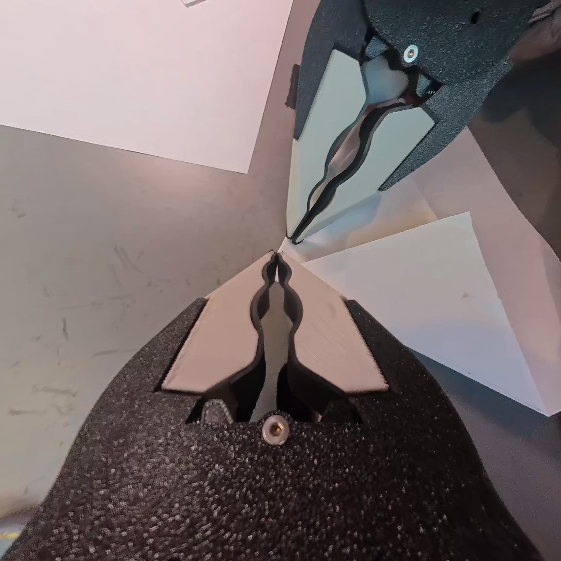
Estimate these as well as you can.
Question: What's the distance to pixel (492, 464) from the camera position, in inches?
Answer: around 5.9 inches

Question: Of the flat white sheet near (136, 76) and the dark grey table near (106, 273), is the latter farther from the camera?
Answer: no

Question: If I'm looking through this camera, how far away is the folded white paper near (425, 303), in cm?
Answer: around 17.3 centimetres

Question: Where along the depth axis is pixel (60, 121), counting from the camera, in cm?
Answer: around 19.5 centimetres

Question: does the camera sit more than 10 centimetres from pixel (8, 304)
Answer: yes

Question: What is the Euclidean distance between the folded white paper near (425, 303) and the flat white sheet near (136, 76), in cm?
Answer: around 31.1 centimetres

